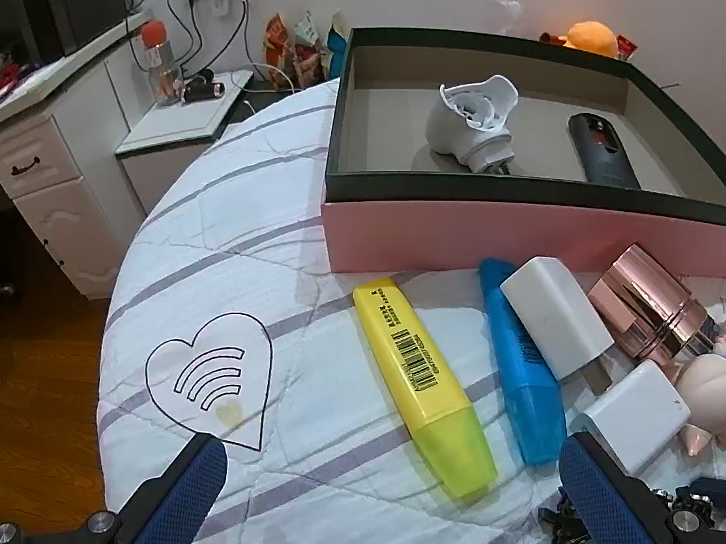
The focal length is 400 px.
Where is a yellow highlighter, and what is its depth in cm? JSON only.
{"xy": [419, 374], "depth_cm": 15.7}
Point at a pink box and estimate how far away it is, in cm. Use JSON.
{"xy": [530, 230], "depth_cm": 18.2}
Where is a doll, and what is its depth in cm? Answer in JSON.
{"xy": [719, 390], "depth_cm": 13.4}
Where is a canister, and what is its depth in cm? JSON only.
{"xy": [647, 315], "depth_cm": 15.7}
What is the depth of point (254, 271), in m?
0.199
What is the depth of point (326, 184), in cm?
16.1
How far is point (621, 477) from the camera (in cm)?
8.0
